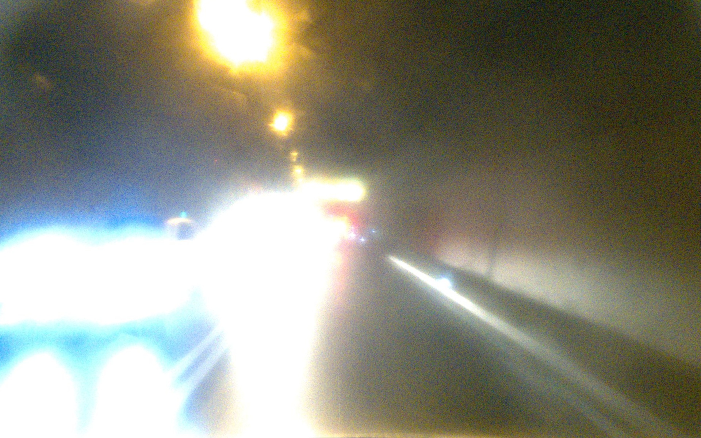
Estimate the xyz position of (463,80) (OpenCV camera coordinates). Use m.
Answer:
(2.58, -3.09, 14.18)

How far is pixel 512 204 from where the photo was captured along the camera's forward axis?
12534mm

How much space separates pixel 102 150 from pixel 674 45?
48.5 feet

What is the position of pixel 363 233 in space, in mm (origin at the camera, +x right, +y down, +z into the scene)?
(919, 2230, 77160)

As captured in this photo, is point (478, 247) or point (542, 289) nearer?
point (542, 289)

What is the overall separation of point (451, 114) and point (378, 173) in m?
60.9

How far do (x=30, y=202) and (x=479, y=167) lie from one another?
10.7 meters

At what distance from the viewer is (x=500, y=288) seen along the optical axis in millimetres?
11828

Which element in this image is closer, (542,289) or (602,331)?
(602,331)

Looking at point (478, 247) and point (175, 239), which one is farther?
point (478, 247)

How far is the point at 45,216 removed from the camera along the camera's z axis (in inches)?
538

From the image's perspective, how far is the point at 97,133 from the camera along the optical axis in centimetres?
1619

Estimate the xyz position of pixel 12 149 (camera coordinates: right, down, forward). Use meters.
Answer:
(-7.08, -1.29, 12.14)

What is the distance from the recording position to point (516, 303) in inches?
380

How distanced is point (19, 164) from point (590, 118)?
11.2 m

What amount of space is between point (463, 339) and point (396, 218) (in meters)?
69.5

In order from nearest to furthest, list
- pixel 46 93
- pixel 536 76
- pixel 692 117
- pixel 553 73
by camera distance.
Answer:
pixel 692 117 < pixel 553 73 < pixel 536 76 < pixel 46 93

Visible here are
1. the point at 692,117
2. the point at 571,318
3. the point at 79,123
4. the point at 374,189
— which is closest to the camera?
the point at 692,117

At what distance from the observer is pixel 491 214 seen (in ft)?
45.9

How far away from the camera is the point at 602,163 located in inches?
325

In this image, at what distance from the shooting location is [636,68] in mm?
7203

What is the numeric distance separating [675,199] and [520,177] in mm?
5658

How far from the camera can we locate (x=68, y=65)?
13193 mm
